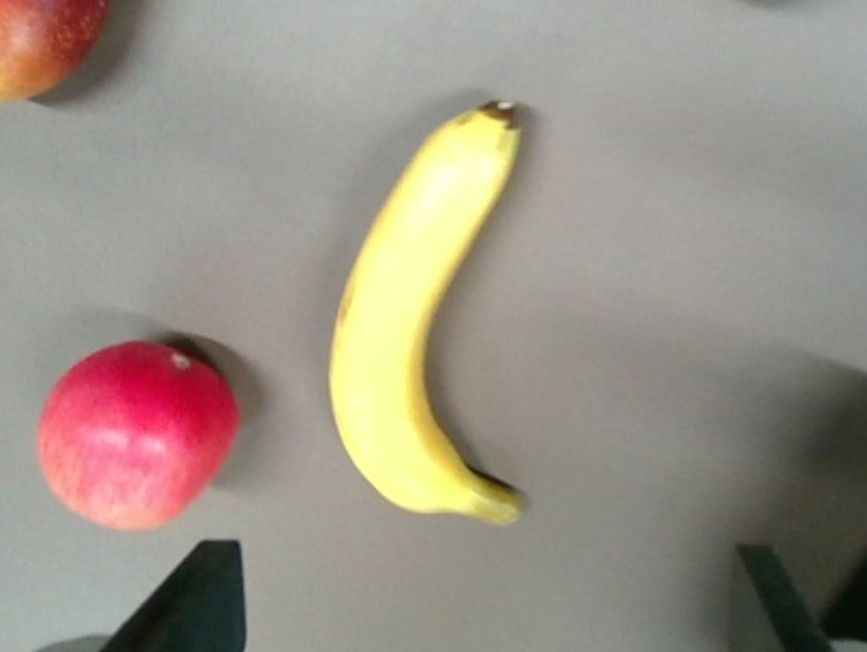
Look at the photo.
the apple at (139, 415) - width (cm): 7.3
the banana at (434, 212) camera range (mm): 319
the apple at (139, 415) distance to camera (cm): 33.4
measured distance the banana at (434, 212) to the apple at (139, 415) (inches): 5.8
